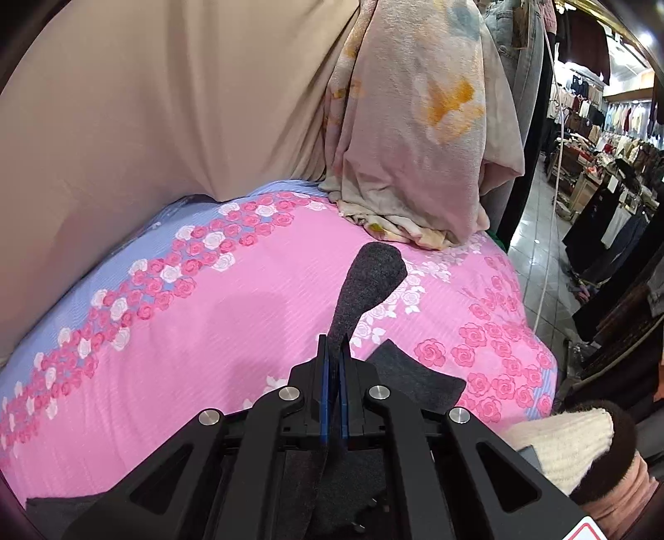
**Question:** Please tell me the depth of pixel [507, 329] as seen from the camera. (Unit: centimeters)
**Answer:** About 29.8 cm.

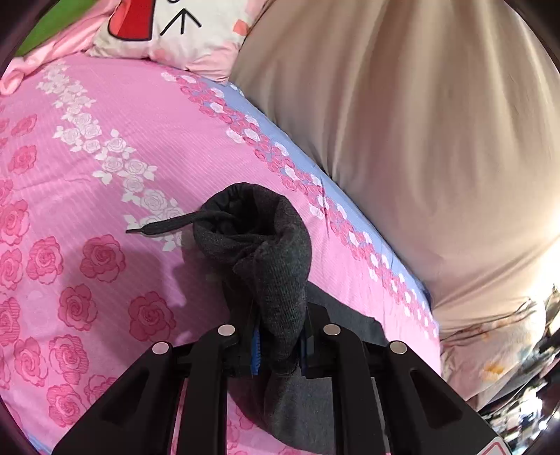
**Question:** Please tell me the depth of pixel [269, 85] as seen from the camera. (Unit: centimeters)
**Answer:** About 44.0 cm.

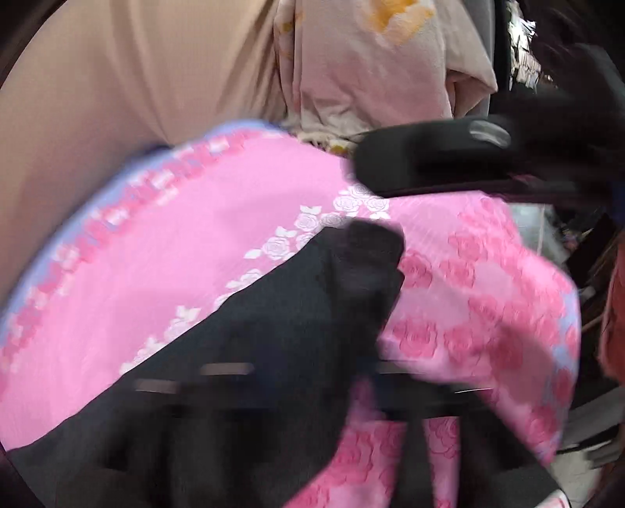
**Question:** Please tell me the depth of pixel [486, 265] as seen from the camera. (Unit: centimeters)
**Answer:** About 17.1 cm.

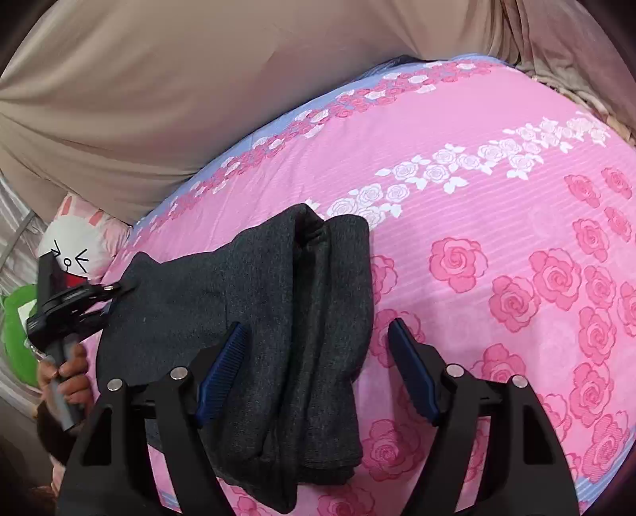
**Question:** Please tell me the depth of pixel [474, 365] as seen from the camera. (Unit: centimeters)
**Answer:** About 9.1 cm.

